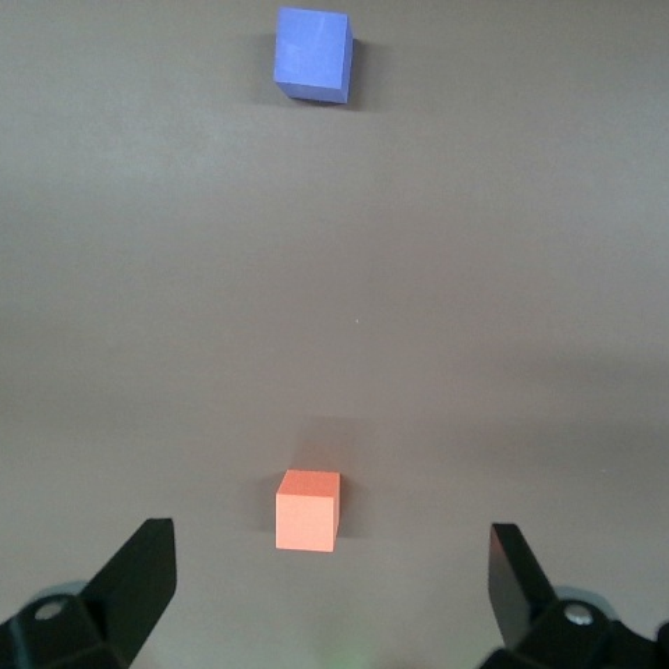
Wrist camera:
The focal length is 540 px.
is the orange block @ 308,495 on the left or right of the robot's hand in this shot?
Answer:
left
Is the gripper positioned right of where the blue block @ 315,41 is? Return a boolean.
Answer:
true
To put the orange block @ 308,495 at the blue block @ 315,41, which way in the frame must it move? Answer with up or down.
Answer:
up
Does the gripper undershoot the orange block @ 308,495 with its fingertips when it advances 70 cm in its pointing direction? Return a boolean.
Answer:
false
